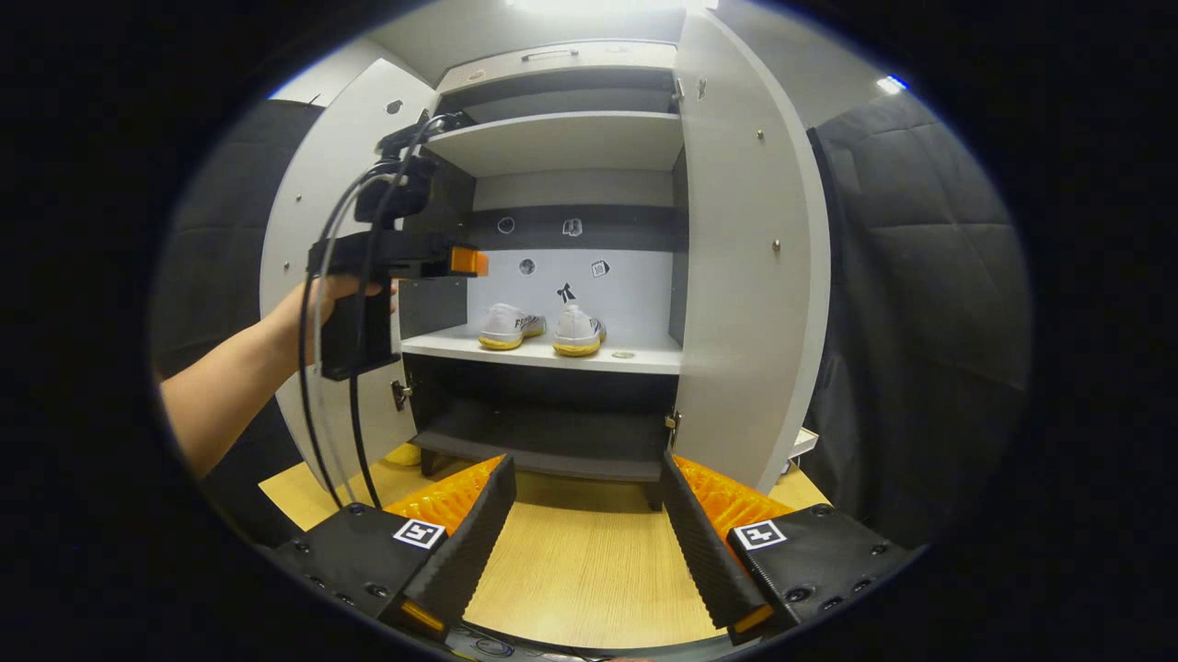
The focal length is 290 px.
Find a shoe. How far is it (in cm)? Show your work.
Position in the image: (578, 329)
Edge pixels: (558, 324), (600, 345)
Span in pixels = sqrt((600 - 558)^2 + (345 - 324)^2) = 47 px
Actual span: about 6.9 cm
Depth = focal length * actual span / span in pixels = 290 * 6.9 / 47 = 42.6 cm
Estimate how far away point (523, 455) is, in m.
0.42
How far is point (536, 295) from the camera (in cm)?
66.0
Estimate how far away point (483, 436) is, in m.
0.47
